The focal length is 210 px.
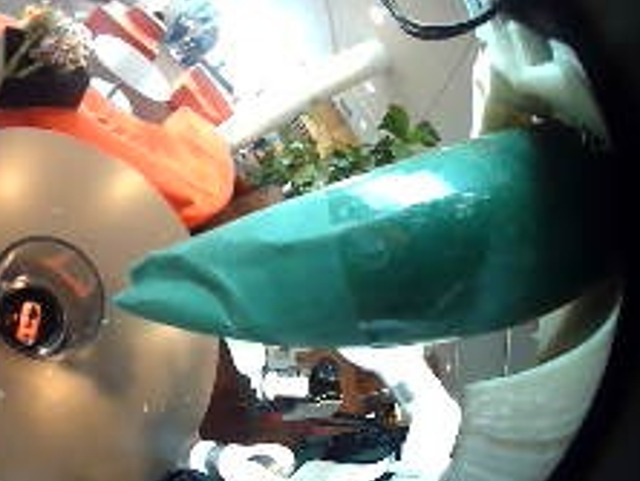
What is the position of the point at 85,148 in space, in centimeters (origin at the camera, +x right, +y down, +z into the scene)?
(-61.1, -27.4, 32.4)

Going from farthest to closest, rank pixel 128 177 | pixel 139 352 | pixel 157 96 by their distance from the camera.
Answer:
pixel 157 96
pixel 128 177
pixel 139 352

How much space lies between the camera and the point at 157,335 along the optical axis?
15.52 inches

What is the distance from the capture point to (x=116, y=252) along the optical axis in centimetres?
36.3

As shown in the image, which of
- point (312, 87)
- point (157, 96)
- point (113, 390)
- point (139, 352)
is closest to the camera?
point (113, 390)

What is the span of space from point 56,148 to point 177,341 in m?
0.624

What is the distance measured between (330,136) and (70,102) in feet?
19.504

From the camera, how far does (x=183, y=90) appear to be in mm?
2367

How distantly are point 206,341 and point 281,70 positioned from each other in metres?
5.853

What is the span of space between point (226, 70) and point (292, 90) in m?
2.839

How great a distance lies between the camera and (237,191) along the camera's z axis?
3243mm

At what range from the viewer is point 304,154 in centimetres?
248.8

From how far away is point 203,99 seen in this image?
2.679m

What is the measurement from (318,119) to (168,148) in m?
5.122

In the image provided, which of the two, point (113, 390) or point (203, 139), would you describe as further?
point (203, 139)

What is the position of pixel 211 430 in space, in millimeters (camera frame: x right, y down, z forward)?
(-631, 1374, 1069)

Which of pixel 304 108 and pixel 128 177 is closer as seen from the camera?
pixel 128 177

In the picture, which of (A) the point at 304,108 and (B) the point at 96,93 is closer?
(B) the point at 96,93

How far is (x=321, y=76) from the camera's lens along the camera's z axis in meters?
2.969

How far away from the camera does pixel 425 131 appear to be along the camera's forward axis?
1580 mm

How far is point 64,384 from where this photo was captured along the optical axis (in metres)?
0.141

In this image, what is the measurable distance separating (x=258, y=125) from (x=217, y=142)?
3.104ft

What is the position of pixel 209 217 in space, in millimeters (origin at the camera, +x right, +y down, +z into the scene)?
(-856, -190, 1534)
